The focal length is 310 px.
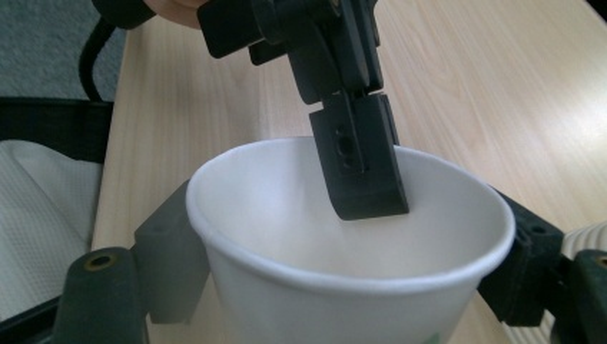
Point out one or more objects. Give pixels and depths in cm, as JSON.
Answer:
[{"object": "cup", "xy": [287, 215], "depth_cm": 9.5}]

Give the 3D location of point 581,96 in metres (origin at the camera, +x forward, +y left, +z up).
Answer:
(0.321, -0.289, 0.078)

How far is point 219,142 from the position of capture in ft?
0.591

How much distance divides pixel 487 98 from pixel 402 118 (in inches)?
3.99

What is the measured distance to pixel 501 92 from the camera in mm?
284

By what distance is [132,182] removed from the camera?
15.5cm

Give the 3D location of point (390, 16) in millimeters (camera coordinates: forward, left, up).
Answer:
(300, -84, 150)

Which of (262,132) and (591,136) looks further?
(591,136)

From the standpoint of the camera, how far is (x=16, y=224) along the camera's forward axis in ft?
0.588

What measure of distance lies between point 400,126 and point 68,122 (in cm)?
31.5

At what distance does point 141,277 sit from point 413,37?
0.304 meters

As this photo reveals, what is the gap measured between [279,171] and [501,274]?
0.061m

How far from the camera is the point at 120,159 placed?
0.160 meters

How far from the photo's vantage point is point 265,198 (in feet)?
0.301

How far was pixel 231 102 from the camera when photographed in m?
0.197

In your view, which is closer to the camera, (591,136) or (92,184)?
(92,184)

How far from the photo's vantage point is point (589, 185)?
251 millimetres

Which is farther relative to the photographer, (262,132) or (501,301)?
(262,132)
